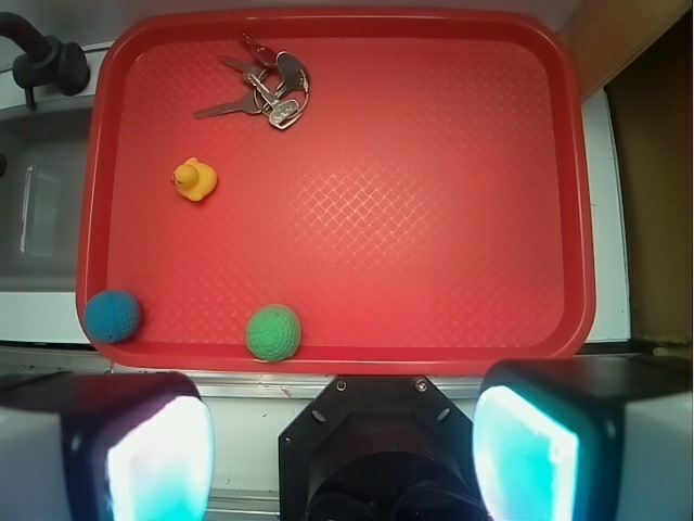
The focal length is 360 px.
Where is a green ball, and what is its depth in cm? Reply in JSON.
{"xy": [273, 331], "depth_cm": 25.0}
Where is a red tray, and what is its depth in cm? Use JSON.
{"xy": [581, 217], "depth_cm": 27.3}
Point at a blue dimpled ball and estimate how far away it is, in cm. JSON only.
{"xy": [112, 315], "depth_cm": 26.1}
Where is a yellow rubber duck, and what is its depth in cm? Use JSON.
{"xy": [195, 180], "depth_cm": 28.4}
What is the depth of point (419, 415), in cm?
26.0
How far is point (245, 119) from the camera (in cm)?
30.4
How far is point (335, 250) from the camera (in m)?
0.29
